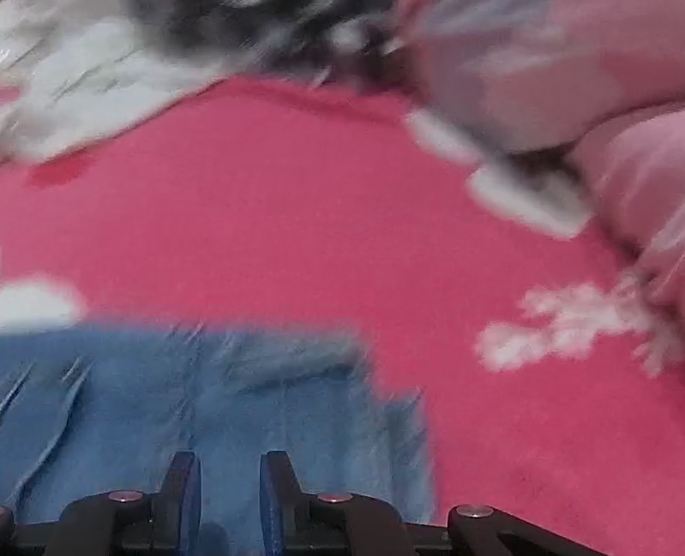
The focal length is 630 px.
the jeans at (151, 403) camera distance (inches): 8.3
the spot at pixel (72, 207) to the spot at pixel (371, 535) dist (inches): 14.6
the spot at pixel (241, 432) depth (inches): 8.0
closer one (the spot at pixel (72, 207), the spot at pixel (366, 86)): spot at pixel (72, 207)
3D dist the jeans at (151, 403) to the spot at pixel (360, 180) (inches): 10.0
closer to viewer the spot at pixel (498, 541) vs the spot at pixel (360, 180): spot at pixel (498, 541)
